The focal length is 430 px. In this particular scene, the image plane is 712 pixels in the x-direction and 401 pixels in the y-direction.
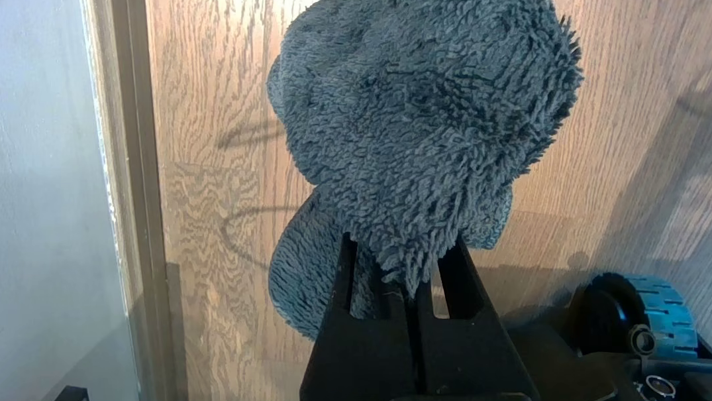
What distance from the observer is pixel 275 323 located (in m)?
0.618

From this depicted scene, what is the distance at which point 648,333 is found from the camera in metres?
0.410

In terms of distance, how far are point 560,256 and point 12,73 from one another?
59.4 cm

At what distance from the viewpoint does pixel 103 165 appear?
0.429 metres

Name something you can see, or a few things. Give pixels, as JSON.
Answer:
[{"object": "dark grey fuzzy cloth", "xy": [423, 96]}]

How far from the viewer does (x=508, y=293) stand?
0.589m

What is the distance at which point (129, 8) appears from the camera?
0.409 meters

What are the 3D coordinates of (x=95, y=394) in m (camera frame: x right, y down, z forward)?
(-0.289, 0.215, 0.471)

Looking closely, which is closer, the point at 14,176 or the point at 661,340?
the point at 14,176

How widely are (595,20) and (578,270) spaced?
0.311 metres

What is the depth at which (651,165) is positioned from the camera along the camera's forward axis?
50.1cm

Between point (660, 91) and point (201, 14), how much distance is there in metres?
0.493

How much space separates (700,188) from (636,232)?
0.086 meters

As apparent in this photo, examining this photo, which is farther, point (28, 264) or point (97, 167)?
point (97, 167)

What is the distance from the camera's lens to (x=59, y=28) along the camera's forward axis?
343 mm

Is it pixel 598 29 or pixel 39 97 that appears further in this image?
pixel 598 29

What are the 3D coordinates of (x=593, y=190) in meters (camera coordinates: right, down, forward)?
(0.287, -0.012, 0.517)

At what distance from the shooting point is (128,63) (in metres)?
0.421
